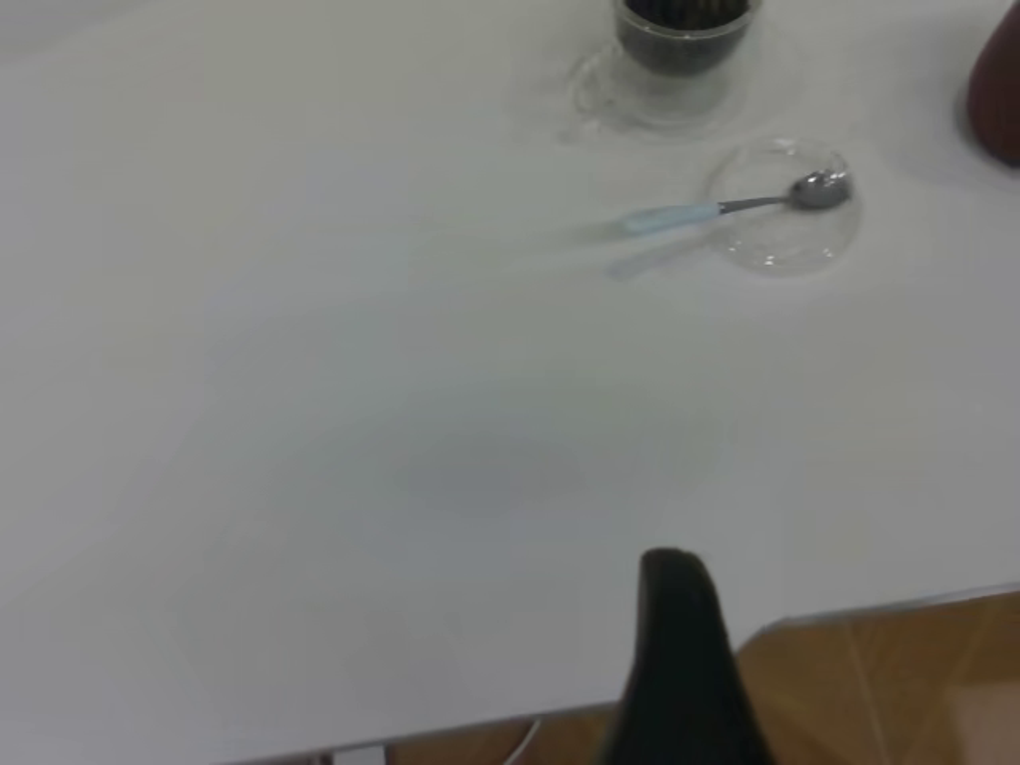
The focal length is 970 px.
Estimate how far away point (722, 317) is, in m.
0.53
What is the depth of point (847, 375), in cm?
51.7
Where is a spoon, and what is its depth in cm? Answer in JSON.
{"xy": [823, 190], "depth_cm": 55.9}
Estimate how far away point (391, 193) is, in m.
0.57
